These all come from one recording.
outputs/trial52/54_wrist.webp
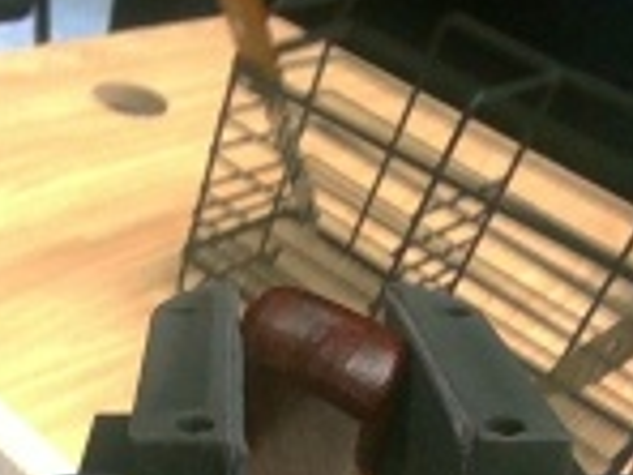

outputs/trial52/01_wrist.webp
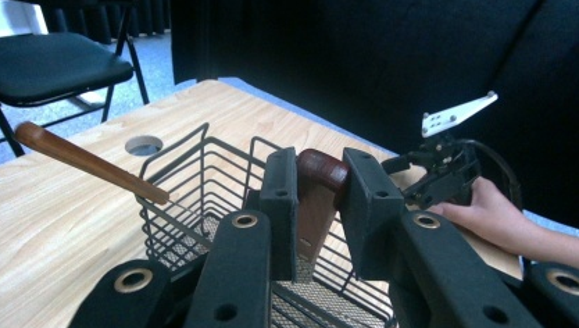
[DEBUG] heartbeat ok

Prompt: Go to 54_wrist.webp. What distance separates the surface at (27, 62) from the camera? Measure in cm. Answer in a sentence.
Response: The surface at (27, 62) is at a depth of 60.3 cm.

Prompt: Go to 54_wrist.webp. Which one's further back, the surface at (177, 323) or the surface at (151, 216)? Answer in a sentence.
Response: Between the surface at (177, 323) and the surface at (151, 216), the one lying at greater depth is the surface at (151, 216).

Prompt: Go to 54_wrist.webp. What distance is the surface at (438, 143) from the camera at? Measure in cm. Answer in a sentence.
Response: Relative to the camera, the surface at (438, 143) sits at a depth of 68.5 cm.

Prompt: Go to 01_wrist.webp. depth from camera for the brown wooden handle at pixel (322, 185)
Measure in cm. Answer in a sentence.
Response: The z-distance from the camera to the brown wooden handle at pixel (322, 185) is 9.7 cm.

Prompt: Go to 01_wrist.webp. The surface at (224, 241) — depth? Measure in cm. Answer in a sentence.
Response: Relative to the camera, the surface at (224, 241) sits at a depth of 6.4 cm.

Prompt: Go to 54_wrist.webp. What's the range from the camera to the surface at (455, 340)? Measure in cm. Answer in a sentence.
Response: The camera sees the surface at (455, 340) at a depth of 9.6 cm.

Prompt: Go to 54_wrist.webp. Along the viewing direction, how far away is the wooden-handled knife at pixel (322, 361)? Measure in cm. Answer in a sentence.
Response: Looking through the camera, the wooden-handled knife at pixel (322, 361) is about 9.6 cm away.

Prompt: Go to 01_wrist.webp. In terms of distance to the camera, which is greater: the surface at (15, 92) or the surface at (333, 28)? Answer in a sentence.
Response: Of the two, the surface at (15, 92) and the surface at (333, 28), the farther is the surface at (333, 28).

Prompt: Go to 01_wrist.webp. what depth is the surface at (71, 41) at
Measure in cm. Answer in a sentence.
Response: The estimated depth of the surface at (71, 41) from the camera is 104.7 cm.

